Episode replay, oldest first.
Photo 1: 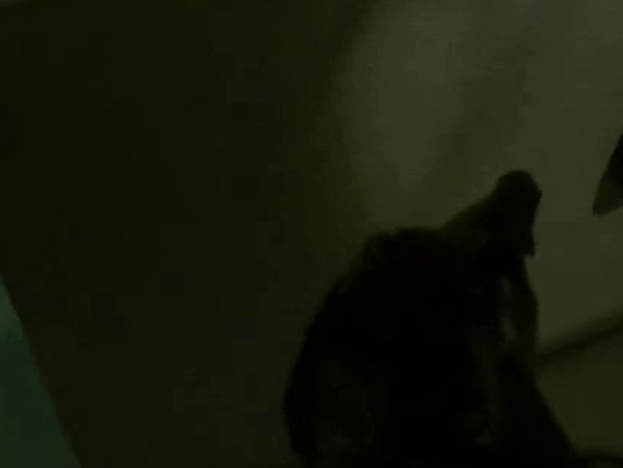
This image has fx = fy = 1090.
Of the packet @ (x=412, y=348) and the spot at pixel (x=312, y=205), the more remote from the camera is the spot at pixel (x=312, y=205).
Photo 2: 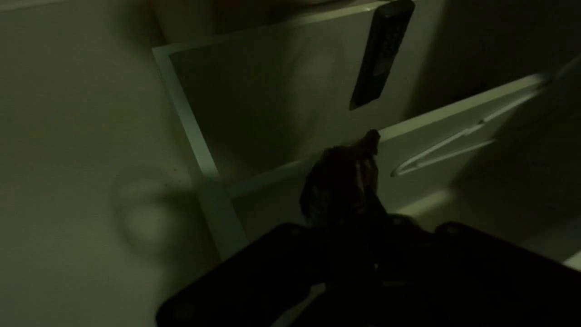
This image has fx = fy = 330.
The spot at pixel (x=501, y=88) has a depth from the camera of 39.2 centimeters.
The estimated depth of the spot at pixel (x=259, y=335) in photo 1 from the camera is 47.3 centimeters.
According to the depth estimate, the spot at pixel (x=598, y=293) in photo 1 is 63.3 centimeters from the camera.
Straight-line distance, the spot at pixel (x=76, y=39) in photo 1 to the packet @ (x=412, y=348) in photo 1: 18.7 centimeters.
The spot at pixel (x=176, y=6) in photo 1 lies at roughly 31.4 centimeters from the camera.
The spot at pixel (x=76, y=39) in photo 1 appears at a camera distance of 30.5 centimeters.
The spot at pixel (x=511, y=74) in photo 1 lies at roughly 42.3 centimeters from the camera.
